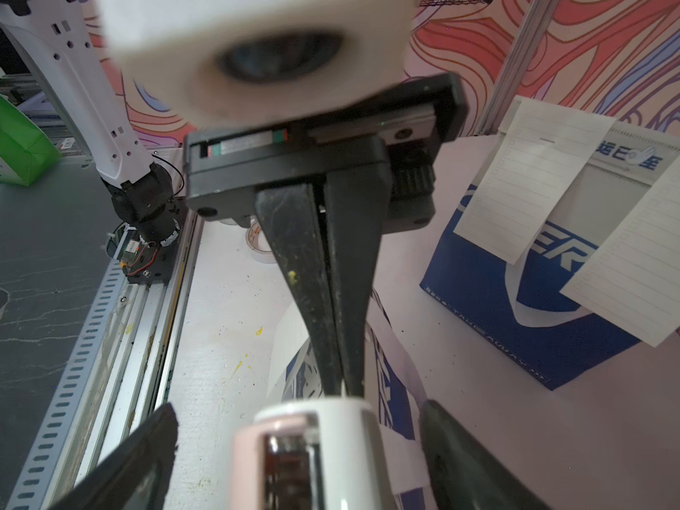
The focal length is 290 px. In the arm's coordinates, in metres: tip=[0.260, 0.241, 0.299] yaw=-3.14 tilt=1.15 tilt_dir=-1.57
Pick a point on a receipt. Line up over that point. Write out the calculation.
Receipt: at (554, 137)
Spot straight below the gripper: (303, 417)
Error right in the picture ≈ 0.240 m
Error up in the picture ≈ 0.238 m
Picture right, in the arm's axes = (cos(yaw), sin(yaw)) = (cos(-3.14), sin(-3.14)) = (-1.000, -0.002)
Picture up, in the arm's axes = (-sin(yaw), cos(yaw)) = (0.002, -1.000)
Move = error right × picture right + error up × picture up = 0.240 × (-1.000, -0.002) + 0.238 × (0.002, -1.000) = (-0.240, -0.238) m
New position = tip + move = (0.260, 0.241) + (-0.240, -0.238) = (0.020, 0.003) m
Length of the move = √((-0.240)² + (-0.238)²) = 0.338 m
Lined up already (within 0.02 m)? 0.338 ≥ 0.02, so no
